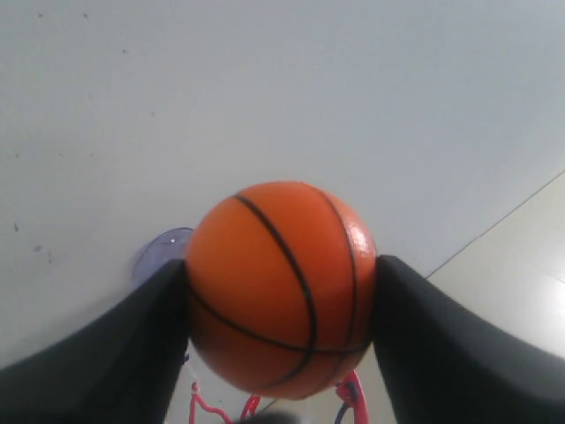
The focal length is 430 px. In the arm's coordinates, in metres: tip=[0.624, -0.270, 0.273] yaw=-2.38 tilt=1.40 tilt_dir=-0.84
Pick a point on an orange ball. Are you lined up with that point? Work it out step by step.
Orange ball: at (280, 287)
Going straight down, the gripper lands at: (286, 308)
Error right in the picture ≈ -0.005 m
Error up in the picture ≈ -0.009 m, after correcting for the viewing angle (in raw pixels, the point is above the landing spot)
Picture right, in the arm's axes = (cos(yaw), sin(yaw)) = (cos(-2.38), sin(-2.38)) = (-0.724, -0.690)
Picture up, in the arm's axes = (-sin(yaw), cos(yaw)) = (0.690, -0.724)
Move = error right × picture right + error up × picture up = -0.005 × (-0.724, -0.690) + (-0.009) × (0.690, -0.724) = (-0.003, 0.010) m
New position = tip + move = (0.624, -0.270) + (-0.003, 0.010) = (0.621, -0.260) m
Distance to move = √((-0.003)² + 0.010²) = 0.010 m
Lined up (within 0.02 m)? 0.010 < 0.02, so yes
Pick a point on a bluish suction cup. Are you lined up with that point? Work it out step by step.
Bluish suction cup: at (157, 257)
Going straight down, the gripper lands at: (286, 308)
Error right in the picture ≈ -0.051 m
Error up in the picture ≈ 0.077 m
Picture right, in the arm's axes = (cos(yaw), sin(yaw)) = (cos(-2.38), sin(-2.38)) = (-0.724, -0.690)
Picture up, in the arm's axes = (-sin(yaw), cos(yaw)) = (0.690, -0.724)
Move = error right × picture right + error up × picture up = -0.051 × (-0.724, -0.690) + 0.077 × (0.690, -0.724) = (0.090, -0.021) m
New position = tip + move = (0.624, -0.270) + (0.090, -0.021) = (0.714, -0.291) m
Distance to move = √(0.090² + (-0.021)²) = 0.092 m
Lined up (within 0.02 m)? 0.092 ≥ 0.02, so no
